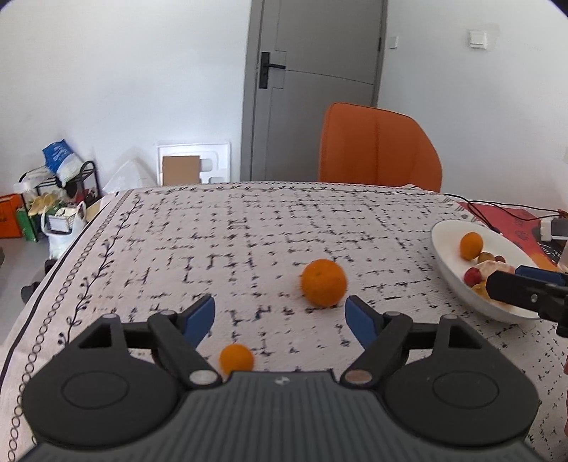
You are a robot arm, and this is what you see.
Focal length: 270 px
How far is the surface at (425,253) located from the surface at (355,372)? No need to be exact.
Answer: 31 cm
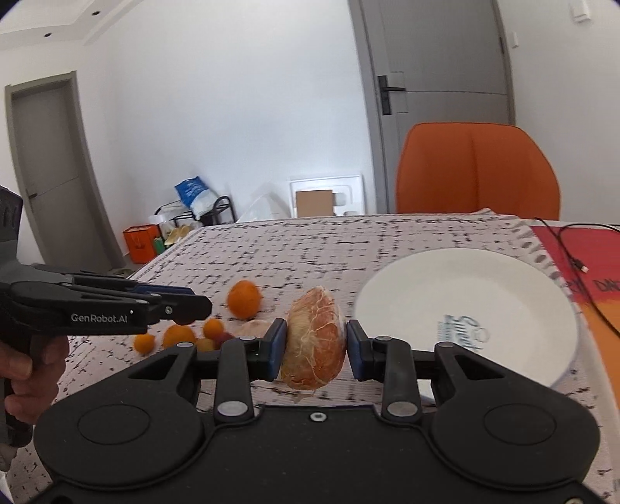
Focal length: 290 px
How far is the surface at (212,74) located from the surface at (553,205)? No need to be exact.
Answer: 199 cm
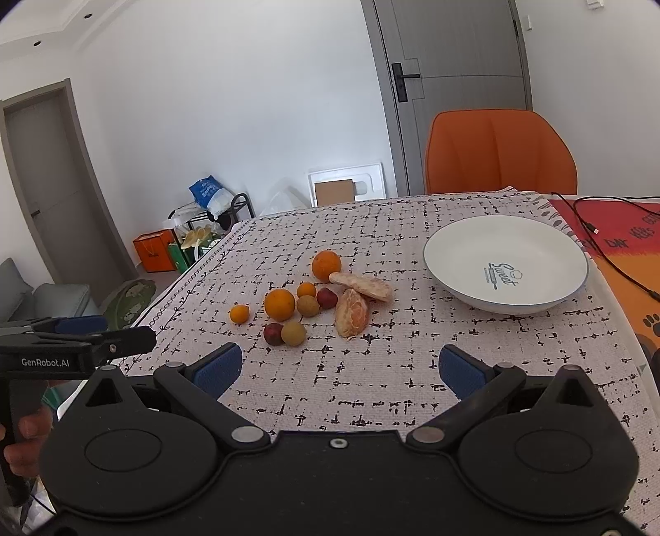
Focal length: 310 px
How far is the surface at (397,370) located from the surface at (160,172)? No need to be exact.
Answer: 246 cm
